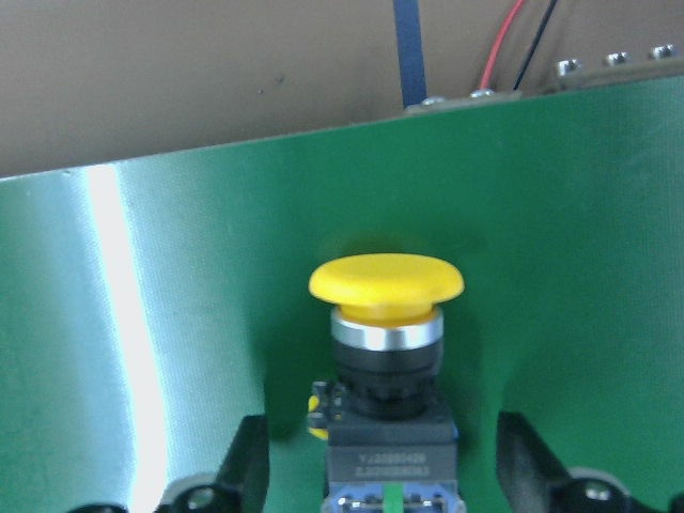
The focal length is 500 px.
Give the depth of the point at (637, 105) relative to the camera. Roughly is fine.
Somewhere near 143 millimeters.
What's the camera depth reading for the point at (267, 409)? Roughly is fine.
Estimated at 159 millimeters.
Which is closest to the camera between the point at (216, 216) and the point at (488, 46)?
Going with the point at (216, 216).
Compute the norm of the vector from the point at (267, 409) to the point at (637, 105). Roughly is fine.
Just about 144 millimeters.
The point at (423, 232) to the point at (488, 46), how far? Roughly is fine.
Around 108 millimeters, point to point.
